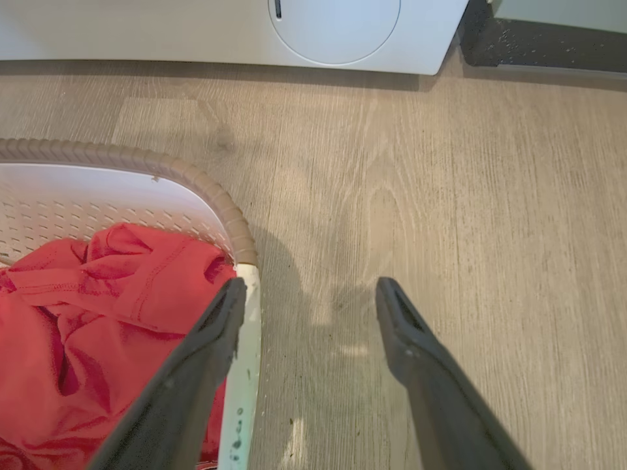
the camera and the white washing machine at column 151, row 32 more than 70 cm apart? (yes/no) No.
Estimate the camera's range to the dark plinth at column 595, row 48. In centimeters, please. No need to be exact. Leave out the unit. 30
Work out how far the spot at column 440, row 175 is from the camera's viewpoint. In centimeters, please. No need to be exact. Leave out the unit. 33
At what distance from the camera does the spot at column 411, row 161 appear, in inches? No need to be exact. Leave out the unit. 13
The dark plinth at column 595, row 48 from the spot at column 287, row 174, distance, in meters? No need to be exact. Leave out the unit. 0.32
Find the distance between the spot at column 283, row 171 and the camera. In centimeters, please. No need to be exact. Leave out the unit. 33
